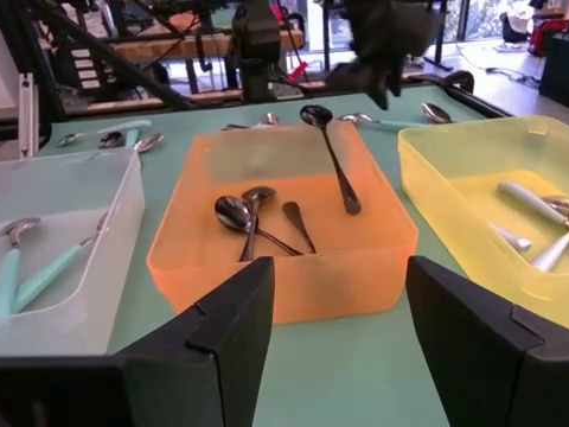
the point at (241, 193) z-depth (inches):
18.9
the point at (379, 177) depth (inches):
13.7
viewer distance to the point at (85, 320) (inches):
10.5
nearer the camera, the point at (491, 368) or the point at (381, 199):
point at (491, 368)
camera-to-point at (331, 402) distance (inches):
9.7
the point at (69, 122) depth (inches):
31.8
